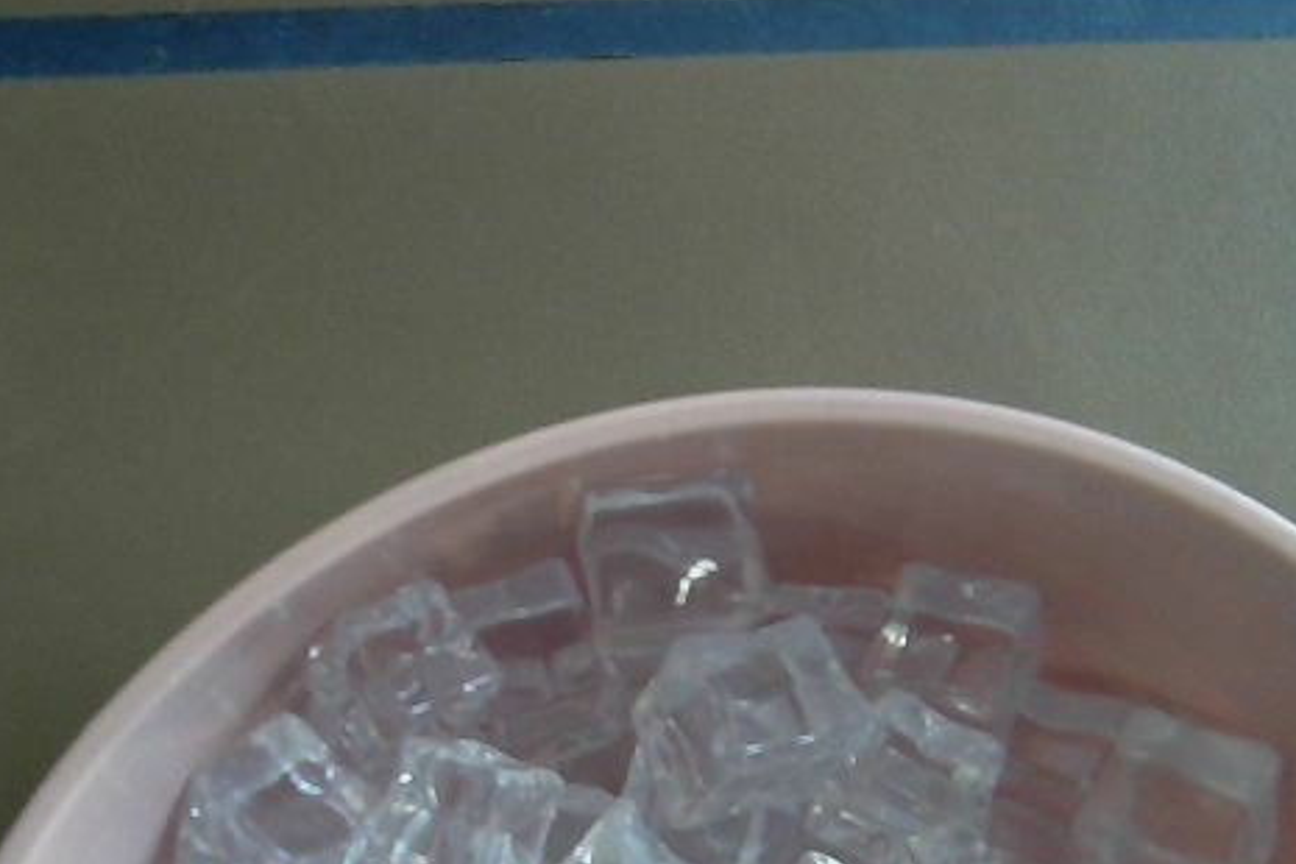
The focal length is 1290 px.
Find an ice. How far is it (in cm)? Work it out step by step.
Position in the image: (1180, 815)
Edges: (1091, 795), (1263, 860)
Span in pixels = √((1263 - 1091)² + (860 - 795)²) = 184 px
Real span ≈ 2.5 cm
Distance from the camera = focal length × real span / span in pixels = 1290 × 2.5 / 184 = 17.5 cm
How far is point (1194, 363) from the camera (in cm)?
23.5
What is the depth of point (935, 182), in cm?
23.0
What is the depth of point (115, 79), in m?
0.221
